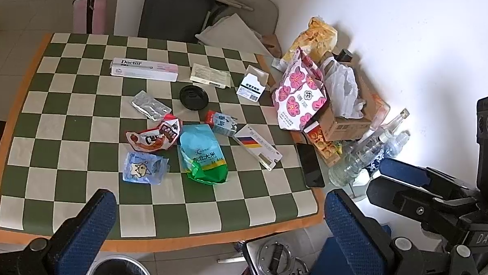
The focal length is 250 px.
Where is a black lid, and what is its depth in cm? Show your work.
Location: (194, 97)
Endpoints: (178, 93), (208, 103)
Apparent span = sqrt((208 - 178)^2 + (103 - 93)^2) = 32 px
True span: about 9.6 cm
Distance = focal length * true span / apparent span = 250 * 9.6 / 32 = 75.0 cm
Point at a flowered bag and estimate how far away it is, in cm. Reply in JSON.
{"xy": [298, 91], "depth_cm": 74.6}
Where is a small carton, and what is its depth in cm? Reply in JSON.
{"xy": [222, 122], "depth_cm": 70.3}
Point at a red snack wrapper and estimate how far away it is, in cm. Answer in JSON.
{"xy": [155, 136], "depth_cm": 62.5}
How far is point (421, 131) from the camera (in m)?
0.64
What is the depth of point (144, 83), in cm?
74.0
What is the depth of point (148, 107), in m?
0.68
